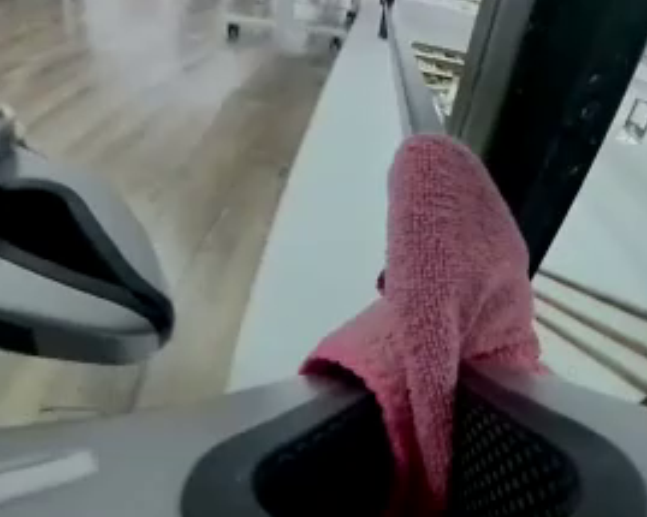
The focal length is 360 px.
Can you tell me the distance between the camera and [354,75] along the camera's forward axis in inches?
32.07

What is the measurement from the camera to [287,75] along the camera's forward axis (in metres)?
1.001

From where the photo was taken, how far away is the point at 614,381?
1.410 meters

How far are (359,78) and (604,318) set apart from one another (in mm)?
1750

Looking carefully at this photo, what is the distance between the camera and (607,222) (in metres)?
1.576

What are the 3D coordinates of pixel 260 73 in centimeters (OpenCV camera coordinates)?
(-20.8, -53.5, 101.3)

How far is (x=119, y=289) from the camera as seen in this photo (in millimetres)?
139

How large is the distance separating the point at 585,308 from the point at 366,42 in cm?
181.3

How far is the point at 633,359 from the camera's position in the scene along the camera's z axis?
1305mm

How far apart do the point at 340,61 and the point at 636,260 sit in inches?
64.82

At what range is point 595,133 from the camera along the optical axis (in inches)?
3.34

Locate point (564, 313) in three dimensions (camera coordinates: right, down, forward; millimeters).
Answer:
(1426, 396, 1902)

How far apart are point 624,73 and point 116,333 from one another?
0.185 meters

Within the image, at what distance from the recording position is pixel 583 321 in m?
1.702
